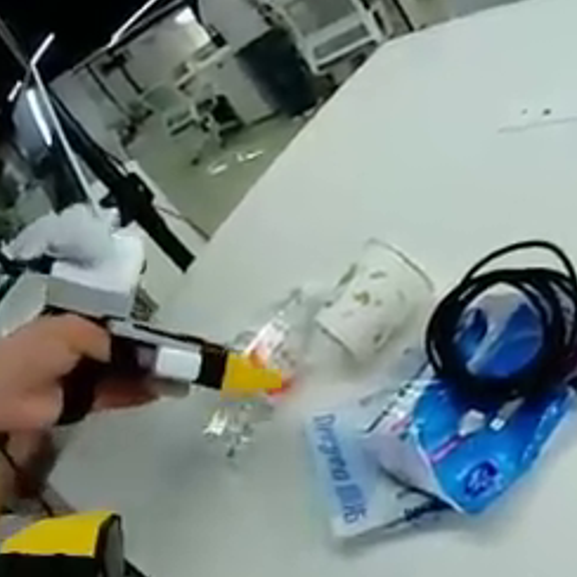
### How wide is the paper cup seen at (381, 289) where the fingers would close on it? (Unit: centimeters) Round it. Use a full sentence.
Measured across, the paper cup seen at (381, 289) comes to 8 centimeters.

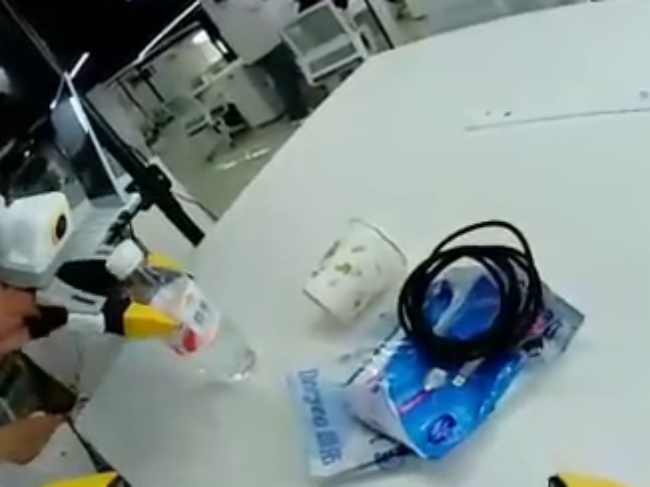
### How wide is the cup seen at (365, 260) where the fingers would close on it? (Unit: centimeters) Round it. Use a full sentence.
Measured across, the cup seen at (365, 260) comes to 8 centimeters.

